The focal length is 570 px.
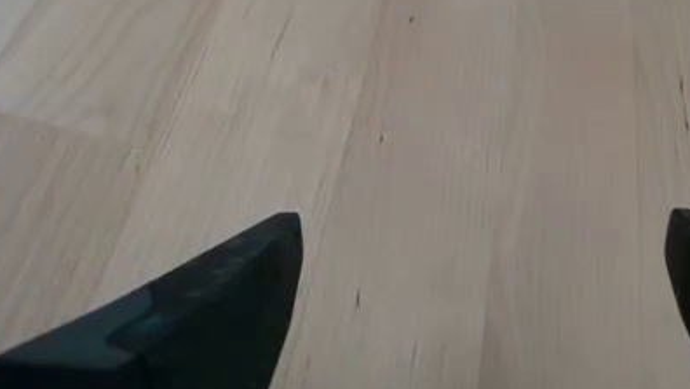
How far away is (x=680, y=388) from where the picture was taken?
0.146m

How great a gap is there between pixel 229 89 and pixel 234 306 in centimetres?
9.3

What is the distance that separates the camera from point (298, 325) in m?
0.141

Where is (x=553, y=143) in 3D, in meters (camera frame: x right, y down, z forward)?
(0.065, -0.016, 0.171)

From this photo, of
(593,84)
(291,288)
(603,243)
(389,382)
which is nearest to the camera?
(291,288)

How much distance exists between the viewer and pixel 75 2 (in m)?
0.168

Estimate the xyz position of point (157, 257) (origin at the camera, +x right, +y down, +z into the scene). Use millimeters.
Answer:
(-44, 15, 143)

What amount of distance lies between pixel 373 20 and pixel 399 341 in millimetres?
100

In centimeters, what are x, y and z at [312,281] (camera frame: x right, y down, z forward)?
(-0.7, 2.1, 14.5)

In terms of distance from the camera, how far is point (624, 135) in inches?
6.92

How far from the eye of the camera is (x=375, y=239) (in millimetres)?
152

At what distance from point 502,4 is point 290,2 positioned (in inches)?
2.91

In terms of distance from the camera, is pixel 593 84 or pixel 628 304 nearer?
pixel 628 304

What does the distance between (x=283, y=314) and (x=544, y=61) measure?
0.130 m

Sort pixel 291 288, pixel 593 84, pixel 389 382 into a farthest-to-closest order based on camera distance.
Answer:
pixel 593 84 → pixel 389 382 → pixel 291 288

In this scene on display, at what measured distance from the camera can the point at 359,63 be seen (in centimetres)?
17.3

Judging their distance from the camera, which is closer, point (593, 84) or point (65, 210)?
point (65, 210)

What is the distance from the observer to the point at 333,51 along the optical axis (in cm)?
17.3

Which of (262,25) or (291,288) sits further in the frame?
(262,25)

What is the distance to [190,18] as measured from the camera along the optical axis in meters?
0.171

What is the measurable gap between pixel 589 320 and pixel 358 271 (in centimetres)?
6.5

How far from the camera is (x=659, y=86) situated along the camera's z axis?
0.613 feet
